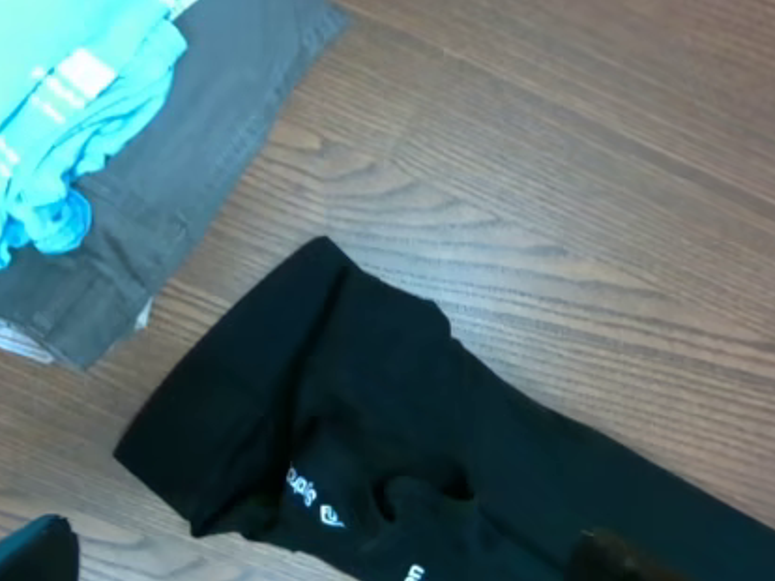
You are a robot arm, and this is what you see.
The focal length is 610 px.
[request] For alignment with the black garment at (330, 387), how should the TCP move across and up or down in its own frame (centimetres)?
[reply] 0.3 right, then 13.3 down
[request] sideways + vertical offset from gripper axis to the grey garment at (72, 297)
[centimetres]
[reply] 12.9 left, then 4.6 down
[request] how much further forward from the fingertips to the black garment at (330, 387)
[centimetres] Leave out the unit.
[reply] 27.1
